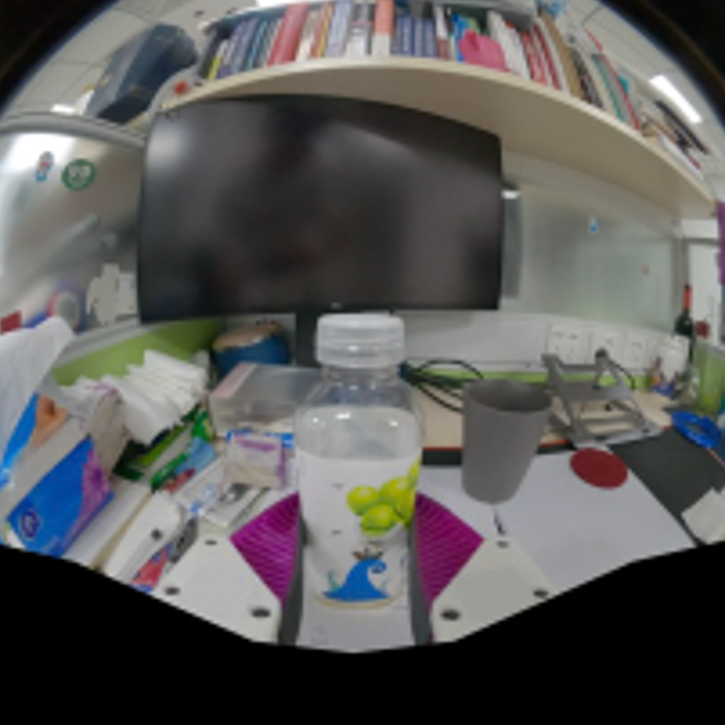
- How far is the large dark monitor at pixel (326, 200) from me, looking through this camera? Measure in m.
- 0.374 m.
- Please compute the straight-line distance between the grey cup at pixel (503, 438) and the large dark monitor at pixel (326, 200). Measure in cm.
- 34.8 cm.
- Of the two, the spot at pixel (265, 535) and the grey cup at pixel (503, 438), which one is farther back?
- The grey cup at pixel (503, 438).
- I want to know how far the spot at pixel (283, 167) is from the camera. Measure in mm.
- 344 mm.
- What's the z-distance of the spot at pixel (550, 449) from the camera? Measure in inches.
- 13.6 in.
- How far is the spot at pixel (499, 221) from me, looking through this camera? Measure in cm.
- 44.6 cm.
